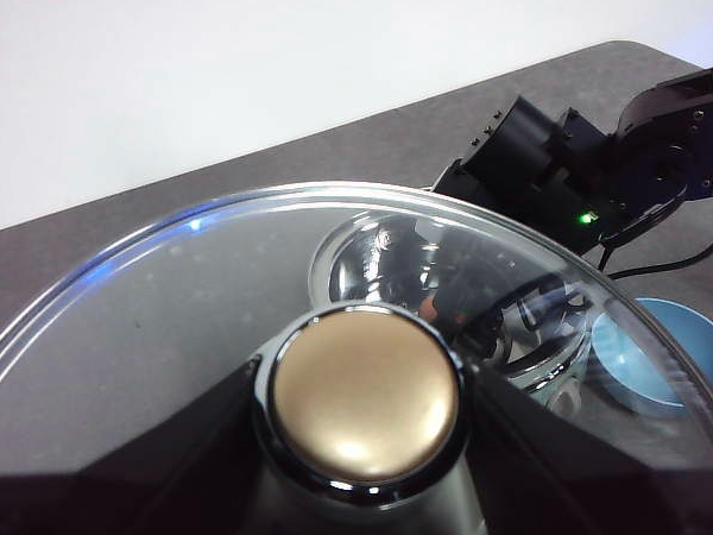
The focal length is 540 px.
- I want to know how far the knob at (365,394) is from the camera. (Unit: millimeters)
= 101
- How distant is the knob at (365,394) from point (466,332)? (Unit: millimeters)
= 129
- Which one's nearer, point (290,133) or point (503,515)?
= point (503,515)
- Determine the distance from point (23,385) to point (178,32). (Unit: millimeters)
= 692
- Is point (430,377) further away from the camera than point (178,32)?
= No.
- Point (466,332) is how far from the camera? (Unit: millimeters)
= 223
- Is point (23,385) less than 110 millimetres out from the lens?
= No.
- how far is it point (290,133) to point (430,377)
(Unit: millimeters)
= 860
